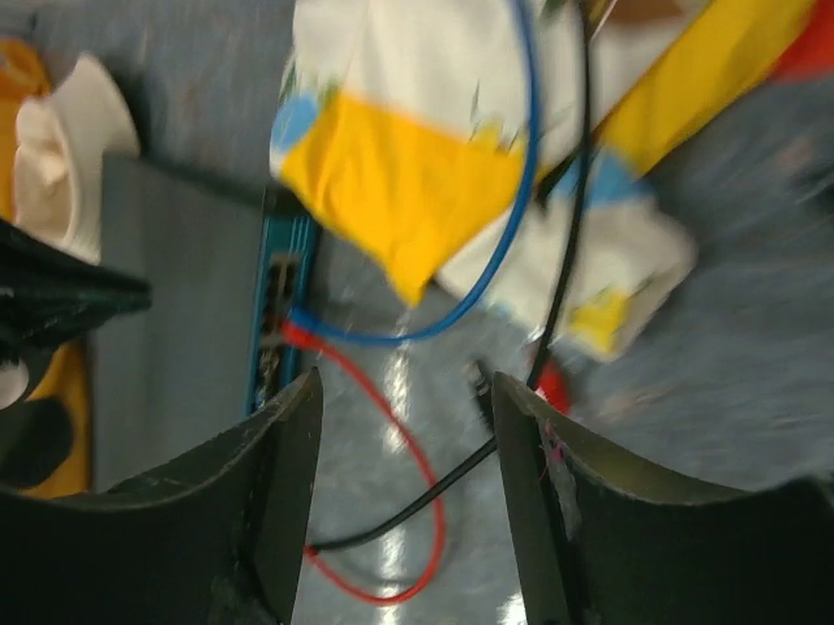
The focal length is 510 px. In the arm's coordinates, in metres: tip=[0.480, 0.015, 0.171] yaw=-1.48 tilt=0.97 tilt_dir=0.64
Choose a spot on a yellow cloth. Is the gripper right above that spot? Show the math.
Yellow cloth: pixel (731, 46)
Going straight down, the gripper lands at: (556, 342)
Offset right in the picture ≈ 0.066 m
Offset up in the picture ≈ 0.119 m
Picture right, in the arm's axes = (cos(yaw), sin(yaw)) = (cos(-1.48), sin(-1.48)) = (0.091, -0.996)
Picture up, in the arm's axes = (-sin(yaw), cos(yaw)) = (0.996, 0.091)
Move = offset right * picture right + offset up * picture up = 0.066 * (0.091, -0.996) + 0.119 * (0.996, 0.091) = (0.125, -0.055) m
Target = tip + move = (0.480, 0.015) + (0.125, -0.055) = (0.605, -0.040) m
Distance to move = sqrt(0.125^2 + (-0.055)^2) = 0.137 m
Lined up (within 0.02 m)? 0.137 >= 0.02, so no
